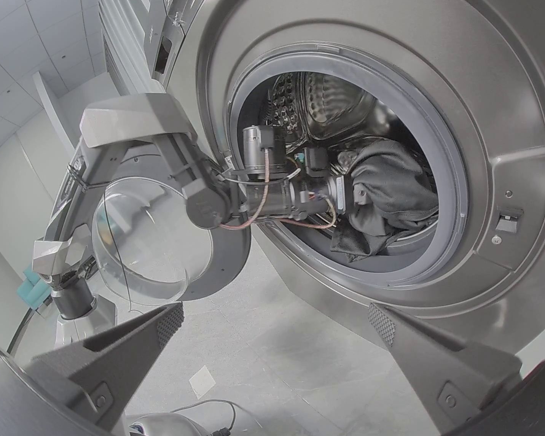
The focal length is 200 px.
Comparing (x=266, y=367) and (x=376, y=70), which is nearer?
(x=376, y=70)

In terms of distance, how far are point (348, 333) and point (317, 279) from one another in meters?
0.245

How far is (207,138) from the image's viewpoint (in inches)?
13.90

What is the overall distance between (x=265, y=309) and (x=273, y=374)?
241mm

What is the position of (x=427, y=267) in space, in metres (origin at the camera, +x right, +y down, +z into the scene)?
(0.161, 0.054, 0.173)

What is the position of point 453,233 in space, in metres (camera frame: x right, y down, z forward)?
(0.147, 0.015, 0.127)

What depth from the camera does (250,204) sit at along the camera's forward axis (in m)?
0.242

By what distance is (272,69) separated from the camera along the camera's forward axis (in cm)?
15.0

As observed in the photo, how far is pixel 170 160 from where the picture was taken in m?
0.213

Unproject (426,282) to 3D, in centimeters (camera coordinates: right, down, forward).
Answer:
(17.2, 7.5, 18.6)

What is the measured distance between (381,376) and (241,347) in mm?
439

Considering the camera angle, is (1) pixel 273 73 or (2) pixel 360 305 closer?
(1) pixel 273 73

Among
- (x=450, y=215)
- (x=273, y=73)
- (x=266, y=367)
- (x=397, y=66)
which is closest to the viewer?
(x=397, y=66)

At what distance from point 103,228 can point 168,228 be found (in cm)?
16.2

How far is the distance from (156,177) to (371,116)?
0.455 meters

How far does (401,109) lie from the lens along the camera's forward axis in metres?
0.105

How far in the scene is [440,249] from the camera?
0.483 feet

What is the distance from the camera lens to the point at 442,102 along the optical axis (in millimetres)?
84

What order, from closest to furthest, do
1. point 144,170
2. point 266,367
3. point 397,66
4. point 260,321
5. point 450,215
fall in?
point 397,66 → point 450,215 → point 144,170 → point 266,367 → point 260,321

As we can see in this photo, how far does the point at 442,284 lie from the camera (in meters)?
0.168

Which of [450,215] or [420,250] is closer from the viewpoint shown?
[450,215]

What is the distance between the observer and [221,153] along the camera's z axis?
0.366m

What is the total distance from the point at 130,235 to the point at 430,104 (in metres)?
0.537
